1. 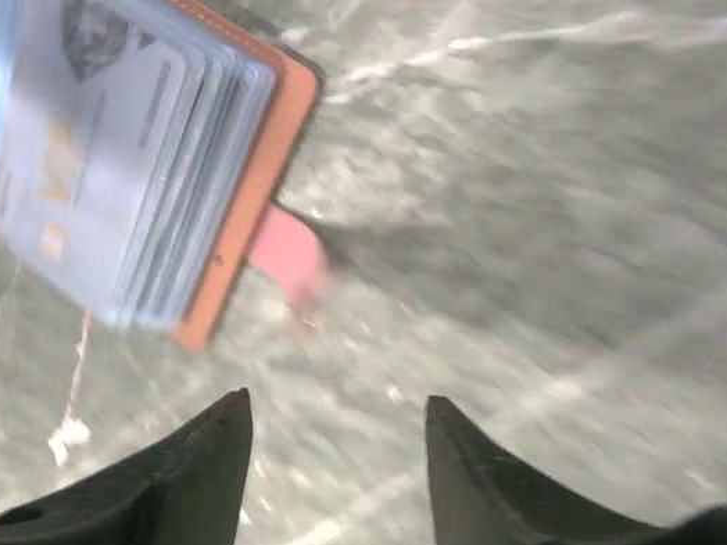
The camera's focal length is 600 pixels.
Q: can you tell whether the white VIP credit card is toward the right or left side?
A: left
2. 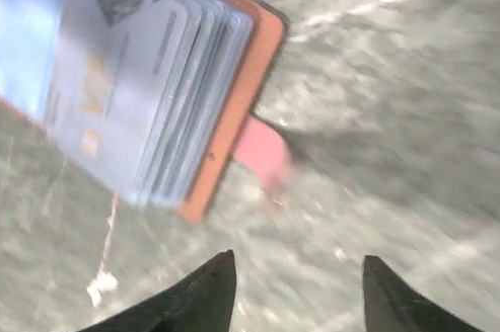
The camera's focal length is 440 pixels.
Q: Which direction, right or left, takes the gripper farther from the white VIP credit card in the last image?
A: right
